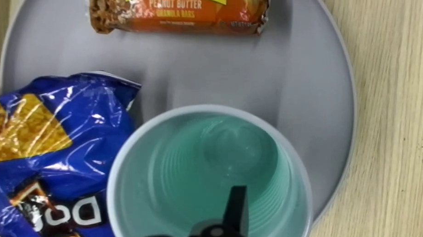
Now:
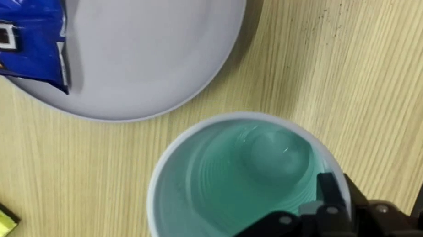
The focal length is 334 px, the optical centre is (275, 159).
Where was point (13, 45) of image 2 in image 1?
[98, 219]
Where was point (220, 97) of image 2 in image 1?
[323, 231]
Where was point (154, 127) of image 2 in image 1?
out of view
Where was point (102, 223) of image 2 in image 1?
out of view
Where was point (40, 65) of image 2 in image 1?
hidden
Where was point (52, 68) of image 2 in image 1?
hidden
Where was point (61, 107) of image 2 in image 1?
out of view
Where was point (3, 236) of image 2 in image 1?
out of view
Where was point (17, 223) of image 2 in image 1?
out of view
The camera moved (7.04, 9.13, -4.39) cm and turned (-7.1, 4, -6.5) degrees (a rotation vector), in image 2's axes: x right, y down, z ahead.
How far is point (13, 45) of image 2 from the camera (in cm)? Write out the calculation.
Match in image 1: (98, 219)
Lens distortion: small
Corrected for the turn = (98, 219) rotated by (7.1, -4, 6.5) degrees = (66, 156)
Disparity in y = 156 - 45 = 111 px
Pixels from centre = 156 - 159 = -3 px
Depth = (focal length × move down - pixels from centre × move ahead) / disparity = (334 × 9.13 - (-3) × (-4.39)) / 111 = (3049.42 - 13.17) / 111 = 3036.25 / 111 = 27.4 cm
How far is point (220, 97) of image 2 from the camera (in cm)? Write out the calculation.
Match in image 1: (323, 231)
Lens distortion: small
Corrected for the turn = (323, 231) rotated by (7.1, -4, 6.5) degrees = (293, 192)
Disparity in y = 192 - 97 = 95 px
Pixels from centre = 192 - 159 = 33 px
Depth = (focal length × move down - pixels from centre × move ahead) / disparity = (334 × 9.13 - 33 × (-4.39)) / 95 = (3049.42 - (-144.87)) / 95 = 3194.29 / 95 = 33.6 cm
